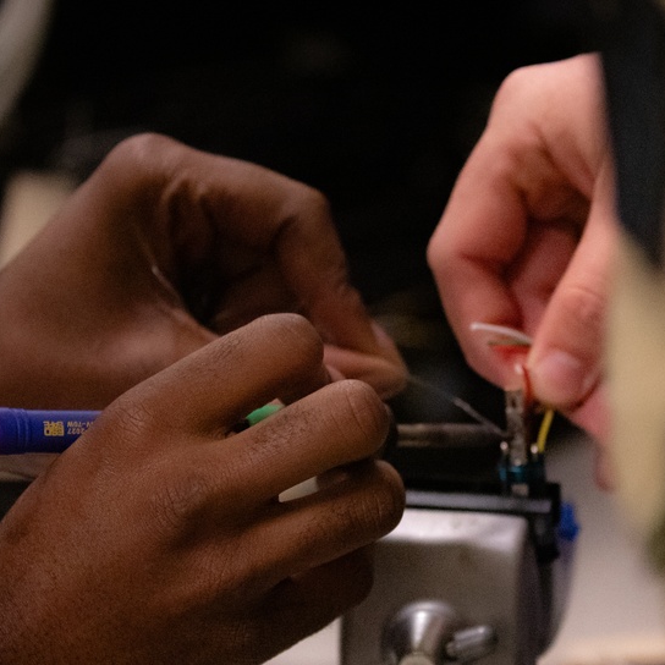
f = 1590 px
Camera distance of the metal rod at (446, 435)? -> 50.2 cm.
